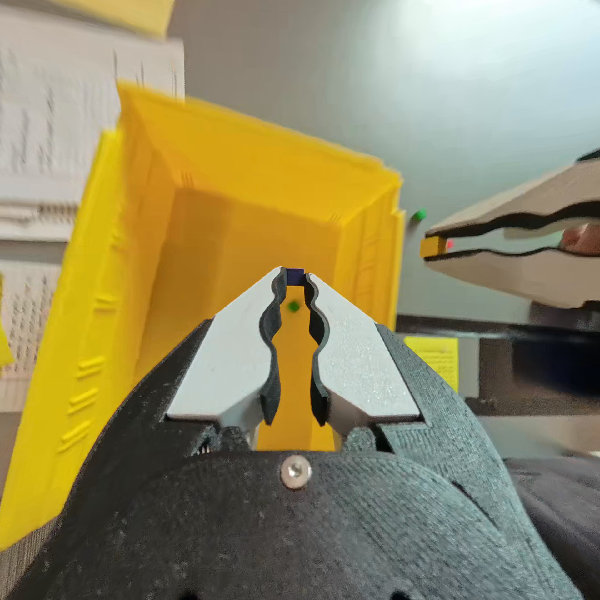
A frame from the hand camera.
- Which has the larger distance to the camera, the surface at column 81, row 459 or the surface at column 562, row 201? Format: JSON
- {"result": "surface at column 81, row 459"}
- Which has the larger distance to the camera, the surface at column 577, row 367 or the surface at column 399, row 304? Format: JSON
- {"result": "surface at column 577, row 367"}
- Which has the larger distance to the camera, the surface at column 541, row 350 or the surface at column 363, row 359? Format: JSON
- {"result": "surface at column 541, row 350"}
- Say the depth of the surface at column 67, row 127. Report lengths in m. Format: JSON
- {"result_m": 0.239}
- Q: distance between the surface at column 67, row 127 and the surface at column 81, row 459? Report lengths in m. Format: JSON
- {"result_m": 0.292}
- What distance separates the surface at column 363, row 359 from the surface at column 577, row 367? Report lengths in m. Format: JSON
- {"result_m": 0.490}
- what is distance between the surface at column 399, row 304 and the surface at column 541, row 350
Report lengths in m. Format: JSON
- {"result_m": 0.233}
